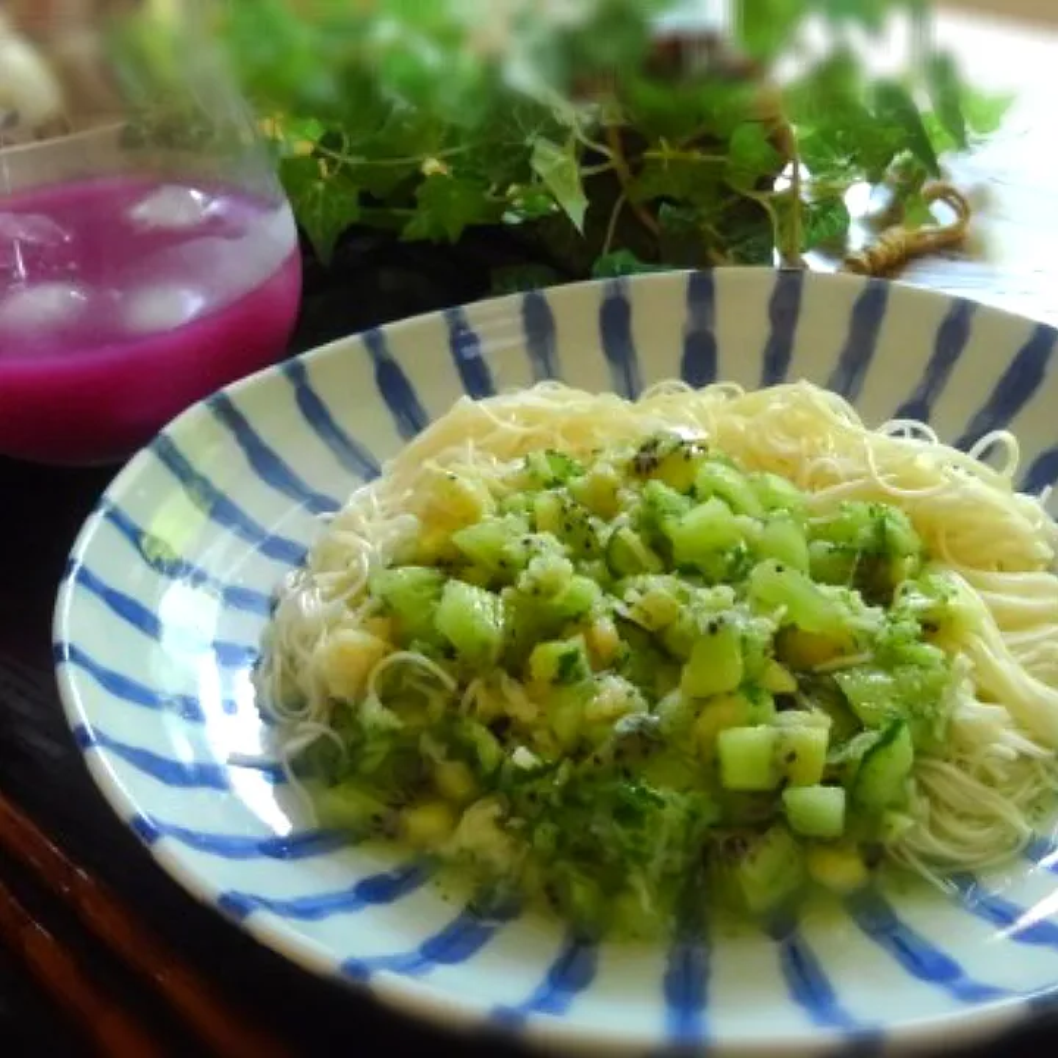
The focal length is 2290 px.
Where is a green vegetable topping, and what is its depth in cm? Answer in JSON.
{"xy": [641, 688], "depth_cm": 47.8}
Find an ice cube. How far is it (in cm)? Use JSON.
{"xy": [172, 209], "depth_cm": 61.3}
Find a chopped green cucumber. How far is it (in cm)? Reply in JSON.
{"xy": [885, 770], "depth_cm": 46.2}
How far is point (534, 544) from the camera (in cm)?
50.3
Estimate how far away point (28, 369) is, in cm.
57.6
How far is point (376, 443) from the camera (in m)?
0.60
